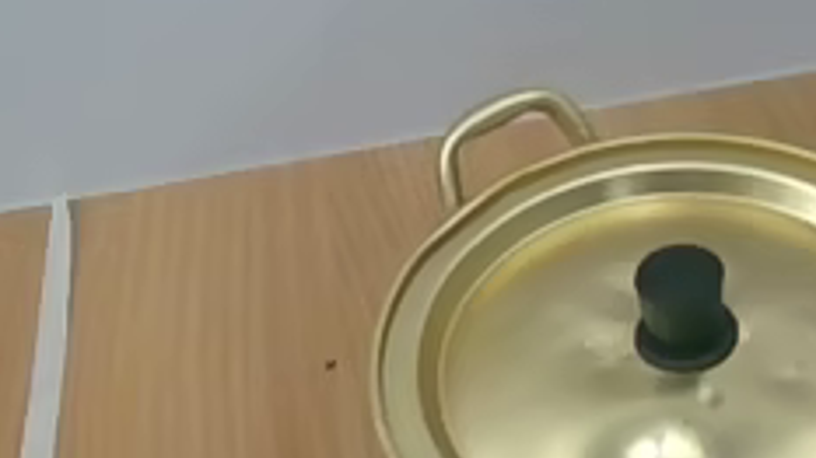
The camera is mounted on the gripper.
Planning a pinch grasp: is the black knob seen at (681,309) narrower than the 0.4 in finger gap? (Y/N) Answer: N.
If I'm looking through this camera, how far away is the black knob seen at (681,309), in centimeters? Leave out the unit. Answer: 35
